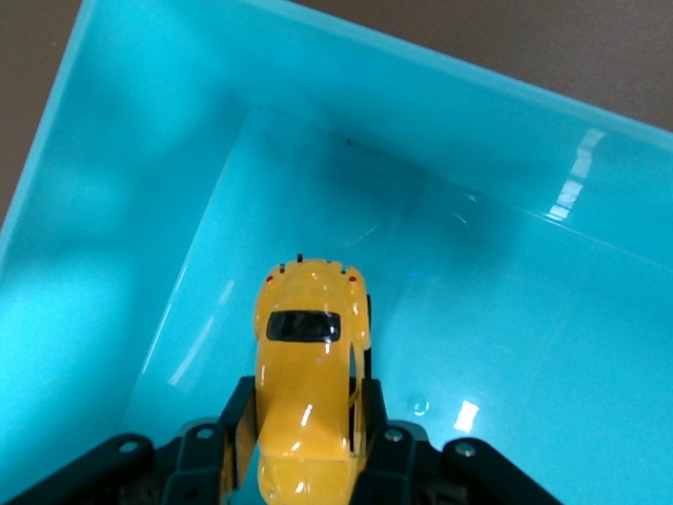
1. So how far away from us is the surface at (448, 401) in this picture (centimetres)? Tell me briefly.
Estimated at 20 centimeters.
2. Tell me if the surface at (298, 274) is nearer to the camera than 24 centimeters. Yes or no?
yes
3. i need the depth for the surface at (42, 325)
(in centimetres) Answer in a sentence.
The camera is 16 centimeters from the surface at (42, 325).
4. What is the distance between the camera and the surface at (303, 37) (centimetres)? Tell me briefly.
Looks like 14 centimeters.
